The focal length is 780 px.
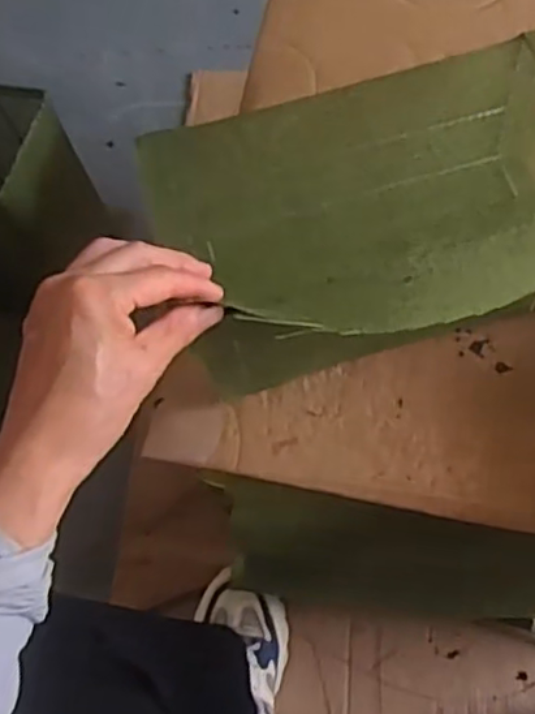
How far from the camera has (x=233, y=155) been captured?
0.491m

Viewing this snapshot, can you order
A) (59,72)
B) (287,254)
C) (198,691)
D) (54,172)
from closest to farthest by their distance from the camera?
(287,254), (198,691), (54,172), (59,72)

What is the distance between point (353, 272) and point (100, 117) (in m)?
0.810

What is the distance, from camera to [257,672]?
736 mm

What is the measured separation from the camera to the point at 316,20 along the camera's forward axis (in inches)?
27.54

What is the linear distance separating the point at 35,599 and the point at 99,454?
0.225ft

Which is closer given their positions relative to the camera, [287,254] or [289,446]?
[287,254]

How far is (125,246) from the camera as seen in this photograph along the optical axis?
16.11 inches

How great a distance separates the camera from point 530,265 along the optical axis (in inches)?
17.38

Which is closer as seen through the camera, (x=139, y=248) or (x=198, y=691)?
(x=139, y=248)

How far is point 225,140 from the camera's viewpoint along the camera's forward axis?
49.4 centimetres

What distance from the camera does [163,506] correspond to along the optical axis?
919 mm

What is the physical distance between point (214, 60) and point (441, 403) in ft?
2.662

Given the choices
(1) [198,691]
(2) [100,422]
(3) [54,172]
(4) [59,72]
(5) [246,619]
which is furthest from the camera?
(4) [59,72]

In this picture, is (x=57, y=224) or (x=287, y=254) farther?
(x=57, y=224)

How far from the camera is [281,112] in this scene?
0.498 meters

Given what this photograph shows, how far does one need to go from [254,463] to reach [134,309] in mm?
205

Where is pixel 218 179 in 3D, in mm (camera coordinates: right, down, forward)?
(-30, -111, 485)

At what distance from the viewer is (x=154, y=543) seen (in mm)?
906

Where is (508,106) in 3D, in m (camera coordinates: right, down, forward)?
(0.149, -0.156, 0.468)

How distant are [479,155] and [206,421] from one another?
26.3cm

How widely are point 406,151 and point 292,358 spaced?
0.172 m

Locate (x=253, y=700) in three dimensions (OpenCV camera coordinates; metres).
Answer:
(-0.011, 0.298, 0.690)
